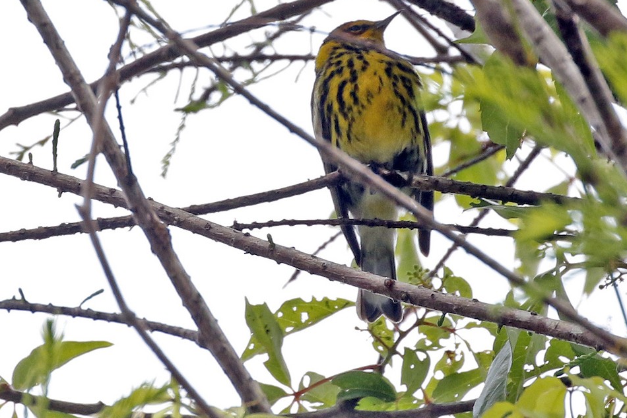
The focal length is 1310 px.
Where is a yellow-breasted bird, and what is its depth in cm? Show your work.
Pixel: (370, 138)
Endpoints: (361, 21), (389, 318)
Apparent size = √((389 - 361)² + (318 - 21)²) = 298 px
Physical size ≈ 11.8 cm
Depth = focal length · physical size / apparent size = 1310 · 11.8 / 298 = 51.9 cm
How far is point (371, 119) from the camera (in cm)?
50.9
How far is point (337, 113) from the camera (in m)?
0.52
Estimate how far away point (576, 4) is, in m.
0.26
